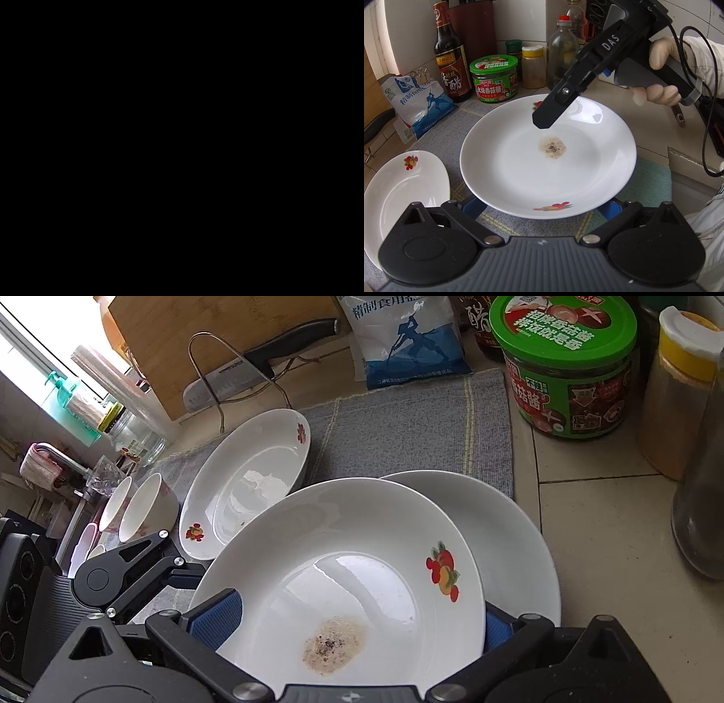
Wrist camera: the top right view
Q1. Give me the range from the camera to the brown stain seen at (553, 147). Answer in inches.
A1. Somewhere near 7.0 in.

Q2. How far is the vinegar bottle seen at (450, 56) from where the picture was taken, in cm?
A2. 25.8 cm from the camera.

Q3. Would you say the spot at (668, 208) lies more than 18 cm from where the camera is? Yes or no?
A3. No.

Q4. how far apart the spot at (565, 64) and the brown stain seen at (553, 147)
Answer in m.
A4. About 0.215 m apart.

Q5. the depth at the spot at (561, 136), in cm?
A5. The camera is 18.9 cm from the spot at (561, 136).

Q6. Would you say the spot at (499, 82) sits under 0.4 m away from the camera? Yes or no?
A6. Yes.

